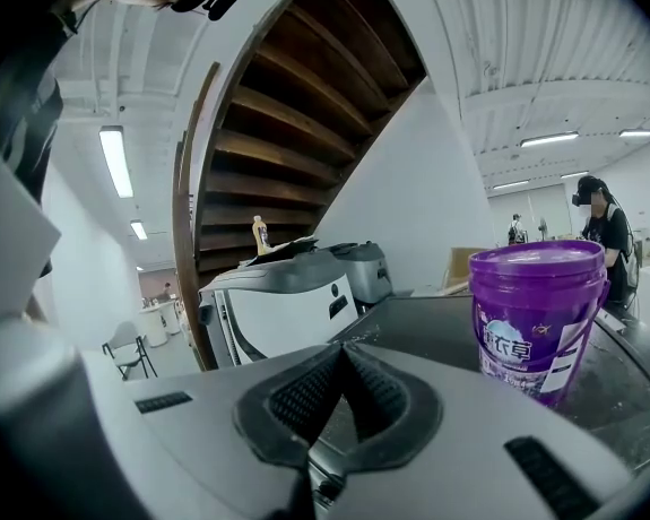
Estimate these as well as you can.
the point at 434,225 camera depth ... 119 centimetres
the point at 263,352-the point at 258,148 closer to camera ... The point at 263,352
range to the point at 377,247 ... 127 centimetres
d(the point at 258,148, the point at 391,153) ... 110 centimetres
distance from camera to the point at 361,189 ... 154 centimetres
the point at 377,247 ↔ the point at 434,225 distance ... 51 centimetres
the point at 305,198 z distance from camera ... 156 centimetres
